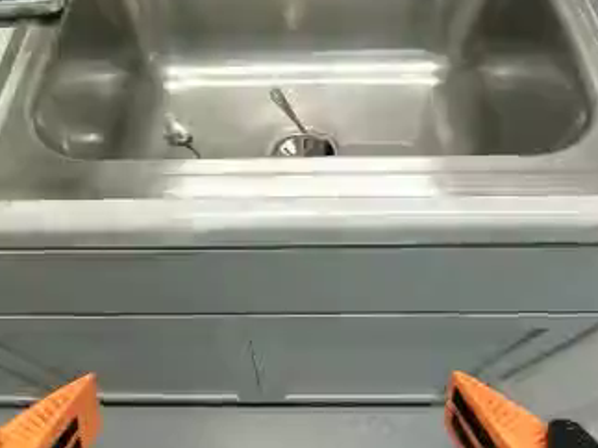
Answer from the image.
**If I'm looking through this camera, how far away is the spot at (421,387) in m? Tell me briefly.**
0.935 m from the camera.

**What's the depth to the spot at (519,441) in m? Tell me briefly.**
Its depth is about 0.131 m.

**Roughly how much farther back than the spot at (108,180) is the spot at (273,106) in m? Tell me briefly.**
by 0.338 m

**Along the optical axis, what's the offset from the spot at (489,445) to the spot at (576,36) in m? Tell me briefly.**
Around 0.364 m, I think.

